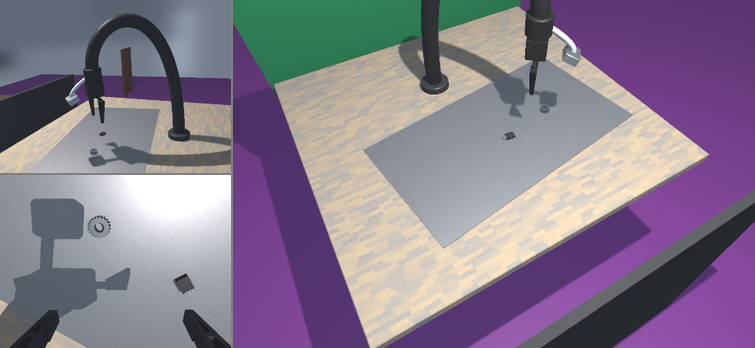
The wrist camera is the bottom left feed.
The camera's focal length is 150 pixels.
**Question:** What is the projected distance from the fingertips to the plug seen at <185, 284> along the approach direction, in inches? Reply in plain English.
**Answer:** The along-axis distance from the fingertips to the plug seen at <185, 284> works out to 4.4 inches.

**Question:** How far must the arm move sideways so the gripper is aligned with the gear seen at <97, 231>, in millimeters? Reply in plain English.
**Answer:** Laterally, the gear seen at <97, 231> lies away from the gripper tips by 32 millimeters to the left.

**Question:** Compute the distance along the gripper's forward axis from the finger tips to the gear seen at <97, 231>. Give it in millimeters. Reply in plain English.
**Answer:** The gear seen at <97, 231> lies ahead of the gripper tips, along the gripper axis, by 112 millimeters.

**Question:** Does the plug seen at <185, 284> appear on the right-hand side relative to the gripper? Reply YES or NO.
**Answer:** YES

